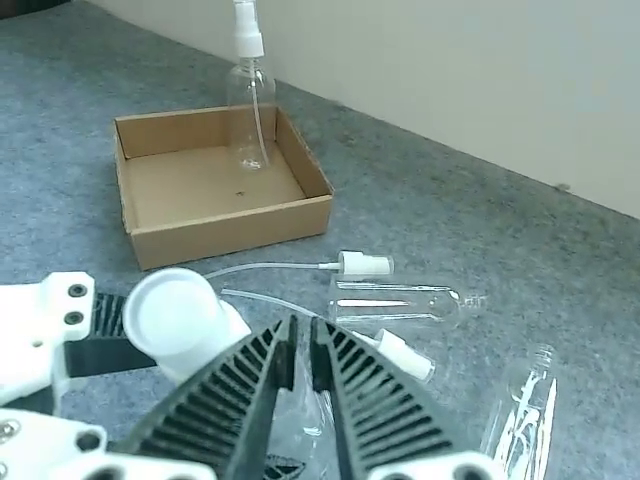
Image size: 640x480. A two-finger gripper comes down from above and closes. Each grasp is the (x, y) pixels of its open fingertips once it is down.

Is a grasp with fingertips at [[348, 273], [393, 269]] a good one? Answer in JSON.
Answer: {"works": false, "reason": "finger_hits_object"}

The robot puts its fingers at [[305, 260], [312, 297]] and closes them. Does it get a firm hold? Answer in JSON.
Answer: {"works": false, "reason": "misses"}

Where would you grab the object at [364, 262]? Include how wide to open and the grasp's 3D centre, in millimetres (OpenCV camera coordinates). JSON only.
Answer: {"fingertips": [[314, 283], [404, 260]], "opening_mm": 80, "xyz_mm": [24, 24, 358]}

